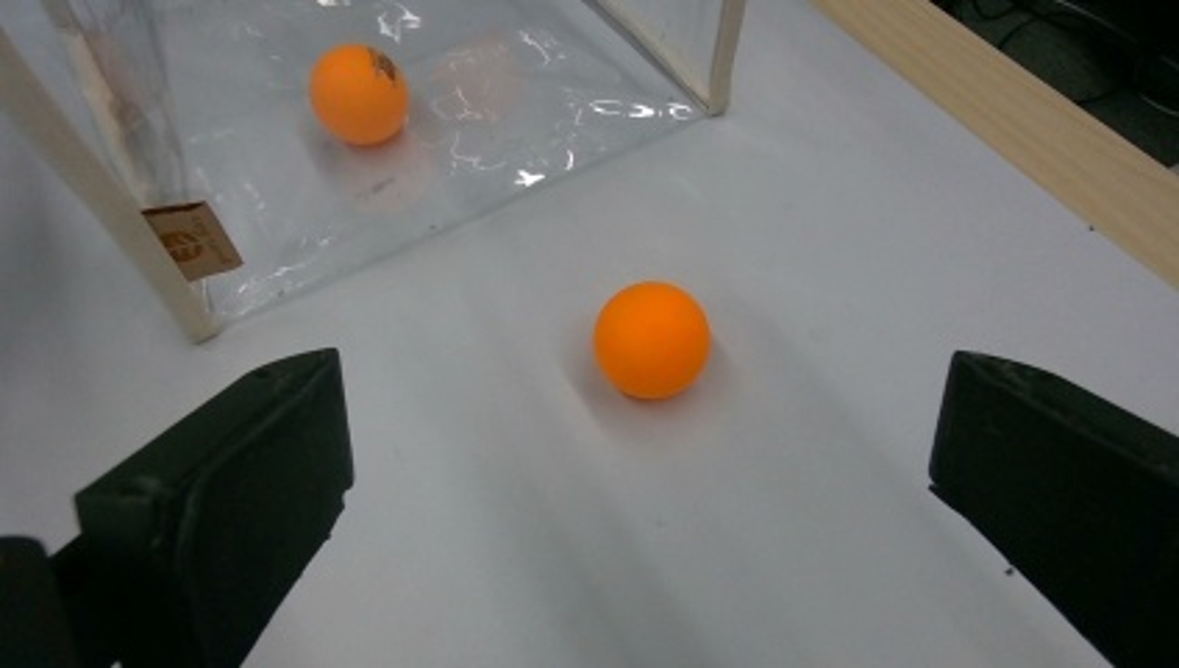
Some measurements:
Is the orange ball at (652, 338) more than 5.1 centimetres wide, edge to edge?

No

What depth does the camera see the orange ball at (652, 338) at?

Roughly 19.2 centimetres

